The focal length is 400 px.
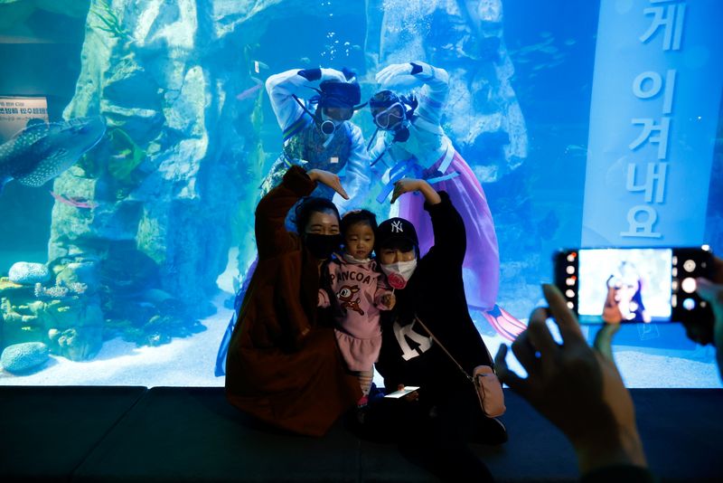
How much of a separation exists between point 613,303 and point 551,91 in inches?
562

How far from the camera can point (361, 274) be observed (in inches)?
74.7

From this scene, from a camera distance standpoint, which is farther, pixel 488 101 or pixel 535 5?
pixel 535 5

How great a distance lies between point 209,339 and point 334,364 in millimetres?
7715

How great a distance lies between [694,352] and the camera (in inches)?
293

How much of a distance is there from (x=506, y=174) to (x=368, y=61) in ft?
13.1

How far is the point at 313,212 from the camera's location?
190 centimetres

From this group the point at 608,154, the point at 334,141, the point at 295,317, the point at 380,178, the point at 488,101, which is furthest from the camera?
the point at 488,101

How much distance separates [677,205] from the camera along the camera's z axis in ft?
17.9

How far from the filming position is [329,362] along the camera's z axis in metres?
1.80

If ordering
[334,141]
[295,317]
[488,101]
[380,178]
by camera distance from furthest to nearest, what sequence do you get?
[488,101] → [380,178] → [334,141] → [295,317]

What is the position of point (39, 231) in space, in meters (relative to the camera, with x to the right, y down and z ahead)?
(-9.98, -0.32, 12.50)

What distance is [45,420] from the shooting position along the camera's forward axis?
5.81 ft

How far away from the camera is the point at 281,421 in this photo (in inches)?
66.4

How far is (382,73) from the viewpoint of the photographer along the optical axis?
4539 mm

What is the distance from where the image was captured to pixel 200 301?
372 inches

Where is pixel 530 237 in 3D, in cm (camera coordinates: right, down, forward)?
(442, -11, 1052)

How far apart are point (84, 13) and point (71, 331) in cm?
804

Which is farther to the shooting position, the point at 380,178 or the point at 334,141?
the point at 380,178

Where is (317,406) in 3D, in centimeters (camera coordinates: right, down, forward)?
(-19, 71, 174)

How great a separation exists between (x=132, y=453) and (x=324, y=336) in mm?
849

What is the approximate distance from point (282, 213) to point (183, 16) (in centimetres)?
820

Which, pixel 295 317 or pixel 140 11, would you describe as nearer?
pixel 295 317
